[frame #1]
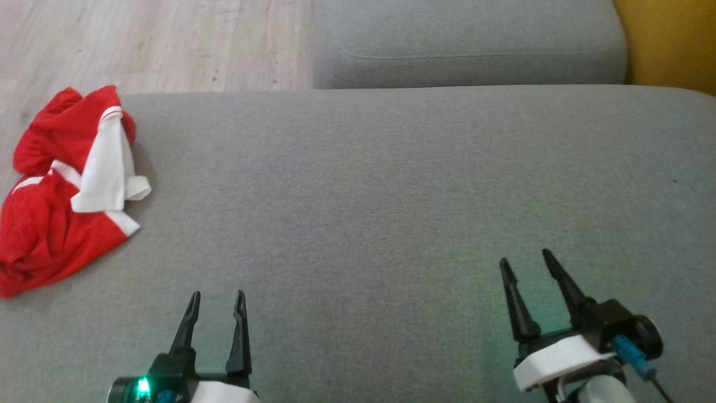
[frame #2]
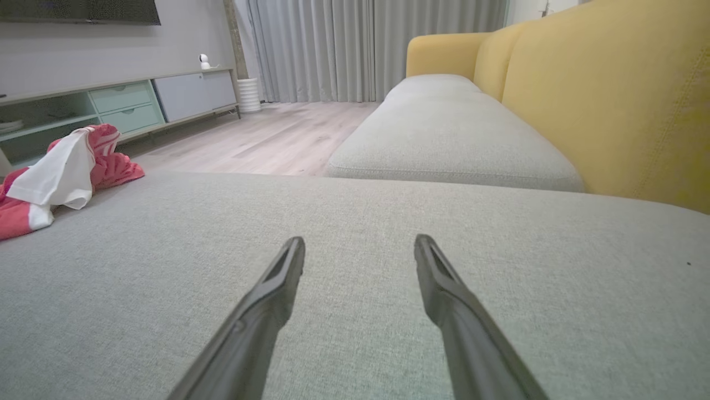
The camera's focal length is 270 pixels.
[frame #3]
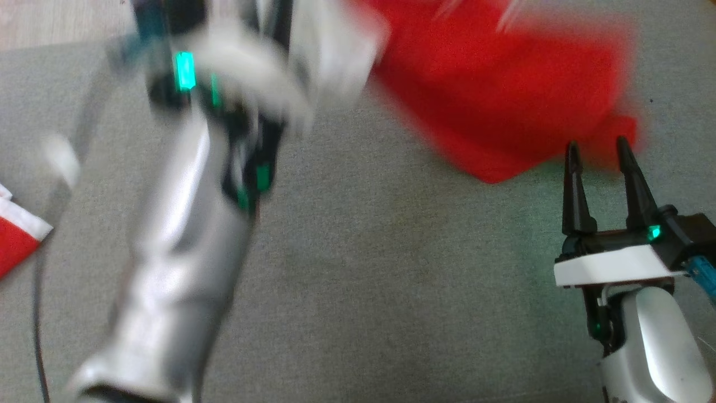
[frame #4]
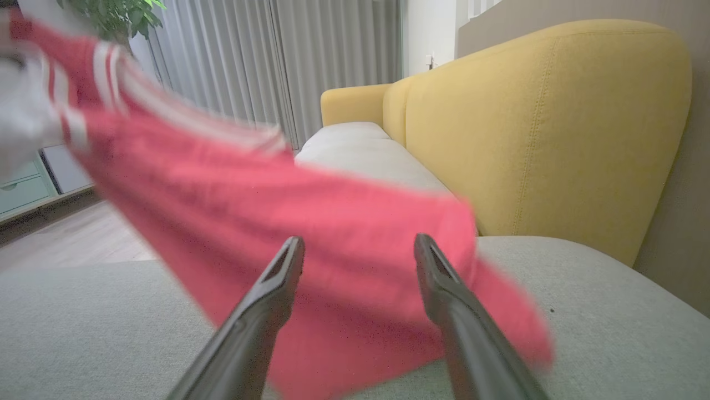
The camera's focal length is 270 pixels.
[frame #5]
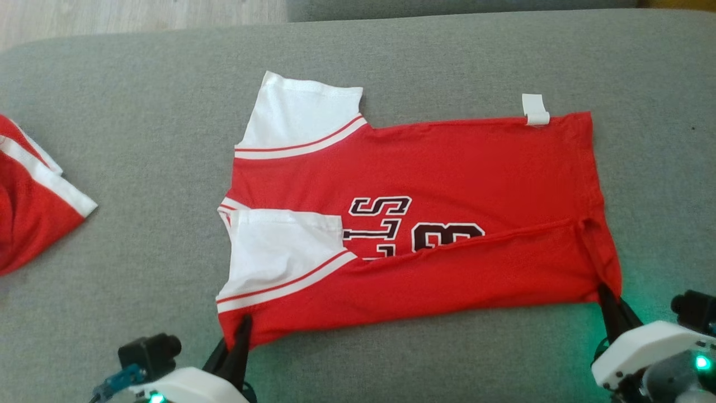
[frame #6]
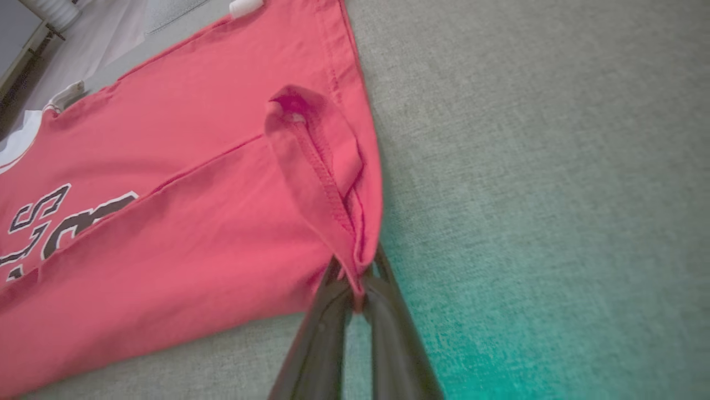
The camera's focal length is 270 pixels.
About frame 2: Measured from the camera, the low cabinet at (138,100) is 189.7cm away.
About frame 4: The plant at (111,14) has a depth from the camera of 239.0cm.
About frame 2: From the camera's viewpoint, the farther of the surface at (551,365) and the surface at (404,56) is the surface at (404,56).
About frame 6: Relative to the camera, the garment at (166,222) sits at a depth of 13.6cm.
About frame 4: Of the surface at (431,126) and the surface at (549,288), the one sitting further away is the surface at (431,126).
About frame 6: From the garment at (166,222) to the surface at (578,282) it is 17.7cm.
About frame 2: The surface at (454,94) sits 122.8cm from the camera.
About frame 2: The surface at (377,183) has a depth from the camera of 42.6cm.
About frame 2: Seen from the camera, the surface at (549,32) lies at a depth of 86.4cm.
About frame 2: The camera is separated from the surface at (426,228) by 28.4cm.
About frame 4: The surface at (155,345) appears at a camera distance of 24.1cm.
